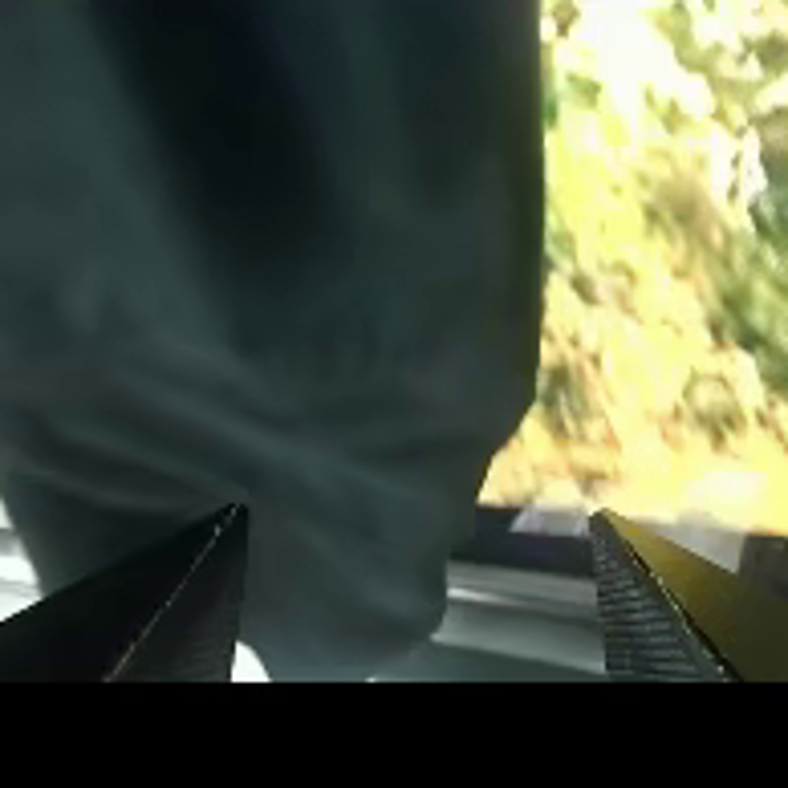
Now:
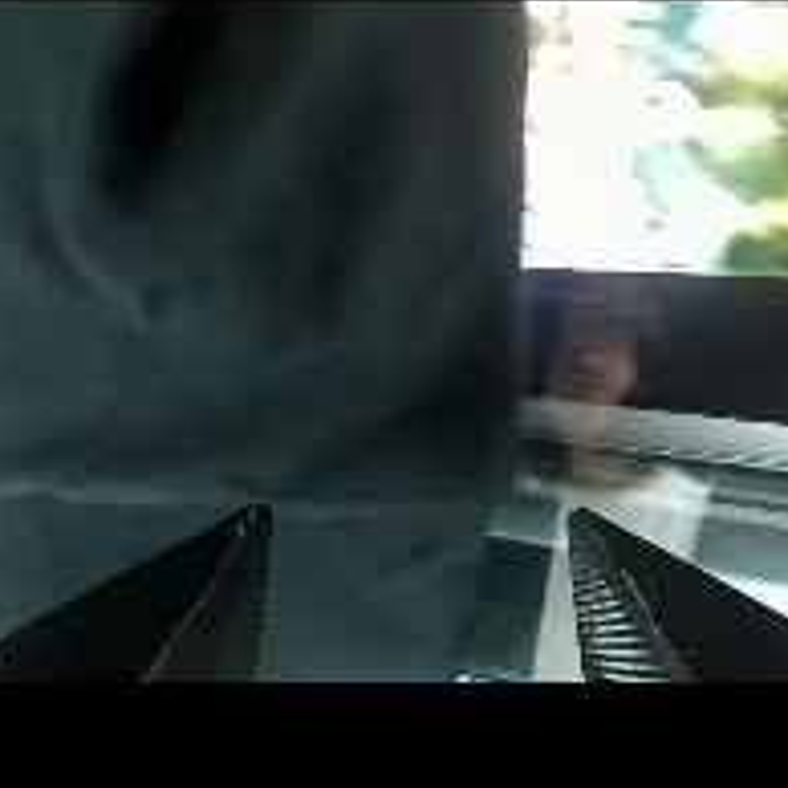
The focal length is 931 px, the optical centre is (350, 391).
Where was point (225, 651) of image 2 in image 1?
on the gripper
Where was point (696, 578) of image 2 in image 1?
on the gripper
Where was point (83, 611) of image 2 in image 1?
on the gripper
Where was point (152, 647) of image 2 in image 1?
on the gripper
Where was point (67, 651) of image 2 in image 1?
on the gripper
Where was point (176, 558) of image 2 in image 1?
on the gripper
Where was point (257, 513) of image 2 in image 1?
on the gripper
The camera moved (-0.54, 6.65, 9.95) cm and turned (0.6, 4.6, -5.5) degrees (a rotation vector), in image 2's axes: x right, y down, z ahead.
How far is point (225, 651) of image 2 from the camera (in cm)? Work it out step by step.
In image 1: it moves with the camera, so can't triangulate
Estimated depth ~ 14.3 cm
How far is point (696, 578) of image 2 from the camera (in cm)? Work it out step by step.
In image 1: it moves with the camera, so can't triangulate
Estimated depth ~ 13.1 cm
